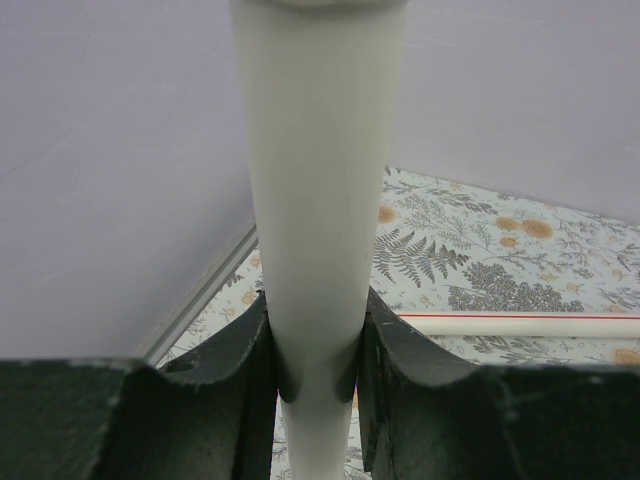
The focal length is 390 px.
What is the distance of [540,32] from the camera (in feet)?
1.492

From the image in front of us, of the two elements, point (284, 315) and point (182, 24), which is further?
point (182, 24)

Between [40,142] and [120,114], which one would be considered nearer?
[40,142]

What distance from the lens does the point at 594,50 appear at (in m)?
0.446

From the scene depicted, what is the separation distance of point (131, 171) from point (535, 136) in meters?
0.504

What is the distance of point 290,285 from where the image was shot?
0.286 feet

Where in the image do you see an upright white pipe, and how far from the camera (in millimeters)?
(320, 200), 72 millimeters

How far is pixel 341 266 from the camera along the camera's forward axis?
0.275 ft

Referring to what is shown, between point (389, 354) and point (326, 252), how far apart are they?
0.025 m

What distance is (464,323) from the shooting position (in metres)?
0.415

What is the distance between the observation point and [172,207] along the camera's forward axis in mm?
447

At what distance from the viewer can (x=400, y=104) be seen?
57.7 centimetres

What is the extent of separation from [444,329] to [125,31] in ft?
1.347

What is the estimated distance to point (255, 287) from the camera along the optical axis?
1.522 ft

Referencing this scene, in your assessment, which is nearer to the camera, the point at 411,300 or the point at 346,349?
the point at 346,349

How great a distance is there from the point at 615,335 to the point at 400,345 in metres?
0.437

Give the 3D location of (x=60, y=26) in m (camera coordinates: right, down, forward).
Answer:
(-0.193, -0.156, 0.282)

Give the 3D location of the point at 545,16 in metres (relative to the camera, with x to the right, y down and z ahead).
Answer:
(0.251, -0.257, 0.443)
